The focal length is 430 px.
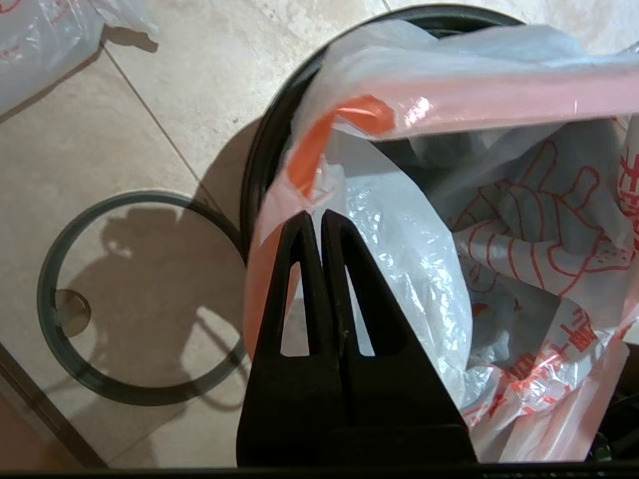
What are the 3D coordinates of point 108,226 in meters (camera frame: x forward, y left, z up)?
(0.489, 0.249, 0.015)

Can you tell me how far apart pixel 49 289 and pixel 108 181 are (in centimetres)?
14.4

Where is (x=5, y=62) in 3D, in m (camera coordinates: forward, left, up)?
(0.382, 0.295, 0.167)

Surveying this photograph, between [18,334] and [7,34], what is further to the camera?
[18,334]

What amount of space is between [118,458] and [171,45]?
0.501 metres

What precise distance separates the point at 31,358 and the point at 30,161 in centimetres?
23.1

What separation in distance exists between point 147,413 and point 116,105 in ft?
1.217

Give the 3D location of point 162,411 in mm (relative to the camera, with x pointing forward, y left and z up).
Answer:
(515, 193, -212)

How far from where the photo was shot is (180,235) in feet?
1.661

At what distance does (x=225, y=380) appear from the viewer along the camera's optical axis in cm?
52.9

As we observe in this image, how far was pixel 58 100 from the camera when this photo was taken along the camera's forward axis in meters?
0.470

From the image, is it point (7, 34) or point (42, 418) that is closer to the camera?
point (7, 34)

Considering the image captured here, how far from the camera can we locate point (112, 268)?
492mm

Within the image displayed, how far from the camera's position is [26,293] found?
474 mm

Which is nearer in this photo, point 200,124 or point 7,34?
point 7,34

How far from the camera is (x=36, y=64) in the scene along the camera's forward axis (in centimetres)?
40.7

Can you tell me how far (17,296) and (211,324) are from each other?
8.93 inches

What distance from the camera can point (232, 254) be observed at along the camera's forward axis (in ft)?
1.710

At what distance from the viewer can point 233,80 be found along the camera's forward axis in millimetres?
509

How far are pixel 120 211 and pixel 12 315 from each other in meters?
0.175

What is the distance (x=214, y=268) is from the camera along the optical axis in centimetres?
51.7
